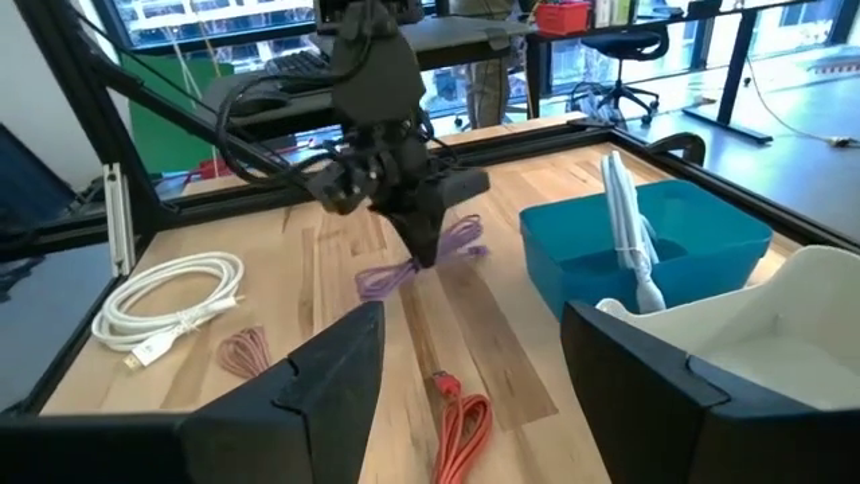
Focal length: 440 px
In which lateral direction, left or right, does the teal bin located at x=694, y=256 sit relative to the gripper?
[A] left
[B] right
B
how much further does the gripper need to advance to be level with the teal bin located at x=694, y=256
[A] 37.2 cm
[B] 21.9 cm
B
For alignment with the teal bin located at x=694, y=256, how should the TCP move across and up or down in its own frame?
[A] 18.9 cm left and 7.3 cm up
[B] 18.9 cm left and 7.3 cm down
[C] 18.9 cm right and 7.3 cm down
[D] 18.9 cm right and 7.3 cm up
C
